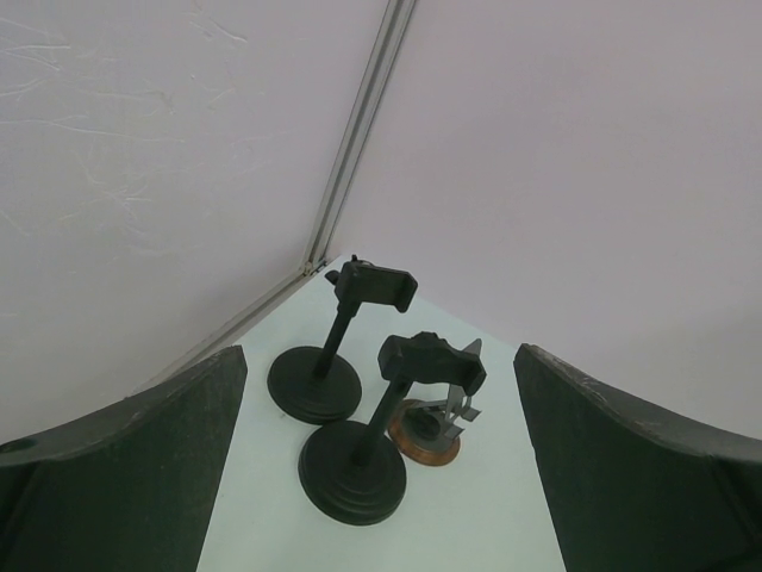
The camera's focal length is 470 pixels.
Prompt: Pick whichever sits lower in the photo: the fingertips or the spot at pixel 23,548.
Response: The spot at pixel 23,548.

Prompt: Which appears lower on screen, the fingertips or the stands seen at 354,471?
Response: The stands seen at 354,471.

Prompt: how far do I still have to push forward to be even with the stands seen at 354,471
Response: About 7.4 centimetres.

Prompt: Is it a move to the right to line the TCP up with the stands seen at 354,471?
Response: no

